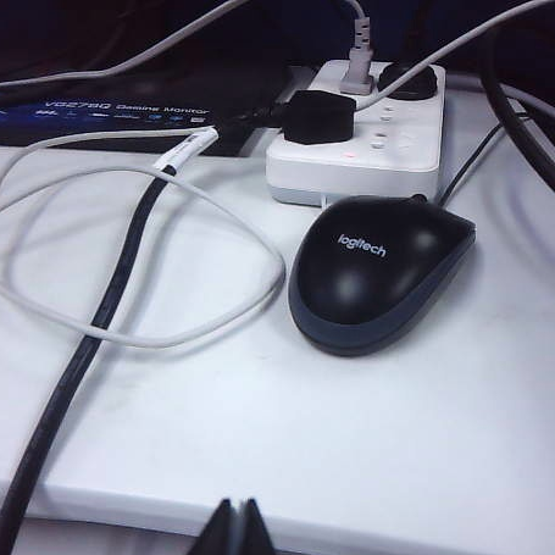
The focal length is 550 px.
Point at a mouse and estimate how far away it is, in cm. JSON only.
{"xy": [377, 256], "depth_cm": 21.0}
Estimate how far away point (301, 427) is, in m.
0.187
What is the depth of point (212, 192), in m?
0.315
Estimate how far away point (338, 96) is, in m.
0.306
